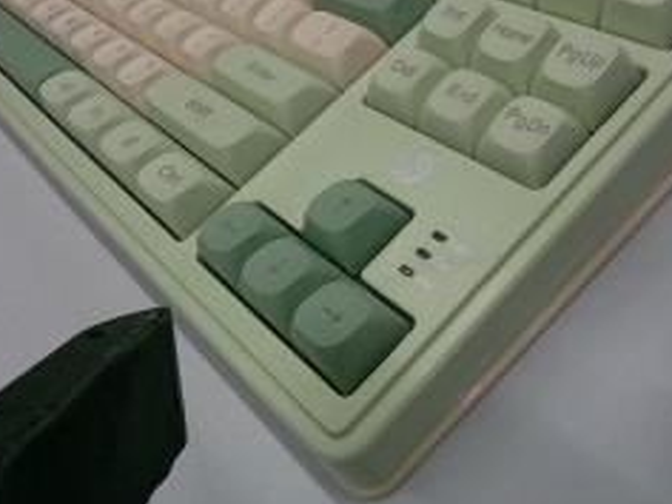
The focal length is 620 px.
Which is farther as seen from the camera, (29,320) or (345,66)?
(29,320)

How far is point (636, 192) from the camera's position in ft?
0.428

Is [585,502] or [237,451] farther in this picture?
[237,451]

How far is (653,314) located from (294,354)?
0.076m

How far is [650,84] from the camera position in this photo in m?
0.126

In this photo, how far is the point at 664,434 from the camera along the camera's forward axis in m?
0.109

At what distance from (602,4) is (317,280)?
0.306ft

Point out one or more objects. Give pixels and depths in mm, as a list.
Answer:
- keyboard (363,126): 150 mm

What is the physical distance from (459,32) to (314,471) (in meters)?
0.107

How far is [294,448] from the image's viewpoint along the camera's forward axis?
0.441 ft

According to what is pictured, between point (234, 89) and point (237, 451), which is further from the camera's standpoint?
point (234, 89)

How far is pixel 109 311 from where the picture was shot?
178mm

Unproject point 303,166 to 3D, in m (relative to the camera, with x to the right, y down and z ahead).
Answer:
(-0.007, -0.020, 0.150)

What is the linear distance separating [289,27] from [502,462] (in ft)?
0.416

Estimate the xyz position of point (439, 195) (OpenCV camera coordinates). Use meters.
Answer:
(0.022, -0.012, 0.129)

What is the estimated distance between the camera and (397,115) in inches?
5.79

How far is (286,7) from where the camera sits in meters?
0.182

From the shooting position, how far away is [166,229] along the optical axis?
6.22 inches
